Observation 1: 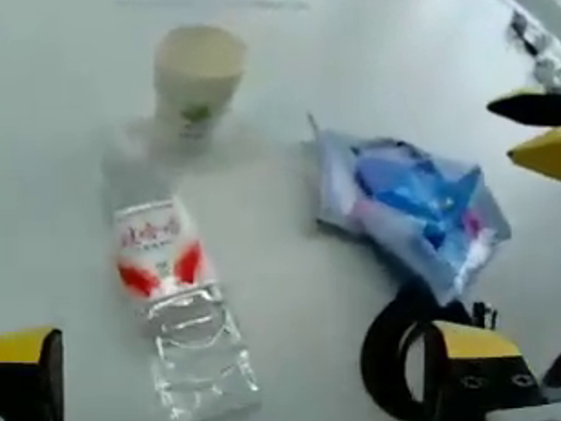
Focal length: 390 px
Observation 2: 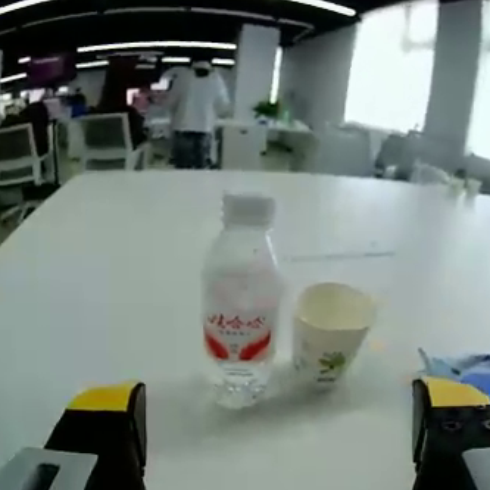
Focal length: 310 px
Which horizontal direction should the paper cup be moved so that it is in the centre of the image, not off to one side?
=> left
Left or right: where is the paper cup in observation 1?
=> left
